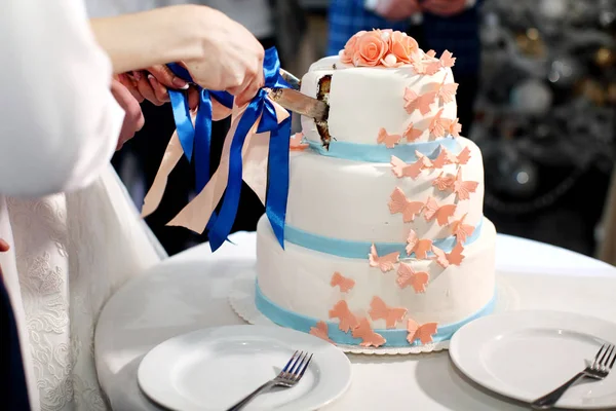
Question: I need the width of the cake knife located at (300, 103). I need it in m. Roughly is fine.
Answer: About 0.02 m

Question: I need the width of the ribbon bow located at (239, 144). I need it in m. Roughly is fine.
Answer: About 0.15 m

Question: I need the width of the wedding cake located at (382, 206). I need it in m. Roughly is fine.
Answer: About 0.28 m

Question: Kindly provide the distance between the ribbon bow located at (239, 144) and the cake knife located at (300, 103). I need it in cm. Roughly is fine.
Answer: About 10 cm

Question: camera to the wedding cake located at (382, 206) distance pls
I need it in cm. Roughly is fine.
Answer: About 139 cm

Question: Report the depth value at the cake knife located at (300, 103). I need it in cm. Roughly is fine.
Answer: About 142 cm

